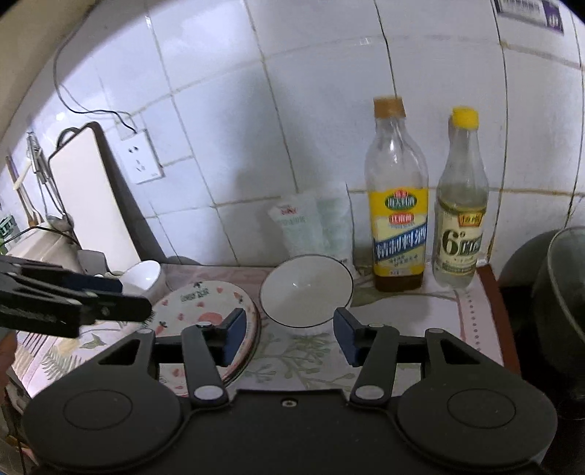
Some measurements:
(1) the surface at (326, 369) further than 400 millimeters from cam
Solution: no
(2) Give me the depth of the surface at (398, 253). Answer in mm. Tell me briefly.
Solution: The surface at (398, 253) appears at a camera distance of 335 millimeters.
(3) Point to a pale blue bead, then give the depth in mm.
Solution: I'd need a view that shows the pale blue bead, and this one doesn't.
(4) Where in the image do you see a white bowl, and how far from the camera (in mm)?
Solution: (305, 288), 377 millimeters
